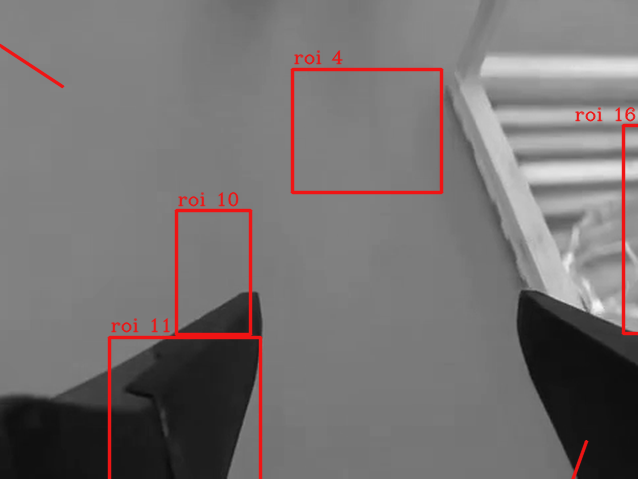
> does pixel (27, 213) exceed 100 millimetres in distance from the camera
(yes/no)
Yes.
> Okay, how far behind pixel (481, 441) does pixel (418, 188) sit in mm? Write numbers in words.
Seventy-seven millimetres.
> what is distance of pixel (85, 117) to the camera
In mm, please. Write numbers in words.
Two hundred eighty-four millimetres.
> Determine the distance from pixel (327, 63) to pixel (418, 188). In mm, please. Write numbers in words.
One hundred thirty millimetres.
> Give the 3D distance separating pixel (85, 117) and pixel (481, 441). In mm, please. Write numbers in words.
Two hundred ninety-five millimetres.
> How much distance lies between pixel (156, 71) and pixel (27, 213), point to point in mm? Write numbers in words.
One hundred thirty-two millimetres.
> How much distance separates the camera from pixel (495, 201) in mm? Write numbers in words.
Two hundred sixty-four millimetres.
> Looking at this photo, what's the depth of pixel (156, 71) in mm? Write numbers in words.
Three hundred twelve millimetres.
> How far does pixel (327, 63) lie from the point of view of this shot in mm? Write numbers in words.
Three hundred thirty millimetres.
